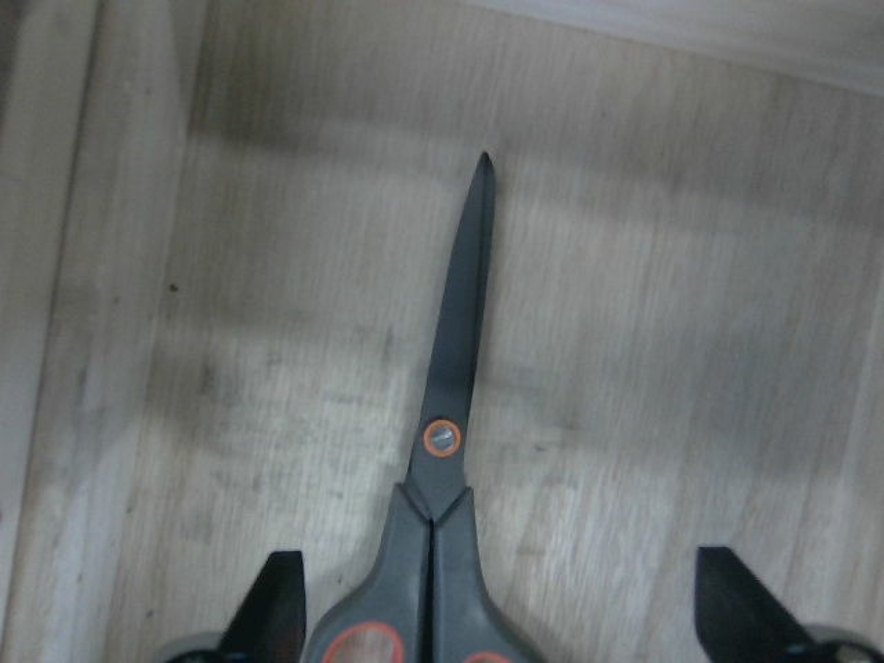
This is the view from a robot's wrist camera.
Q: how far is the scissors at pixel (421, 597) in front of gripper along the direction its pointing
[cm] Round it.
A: 2 cm.
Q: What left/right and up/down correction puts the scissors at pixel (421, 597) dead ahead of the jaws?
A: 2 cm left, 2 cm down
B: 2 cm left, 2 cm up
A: A
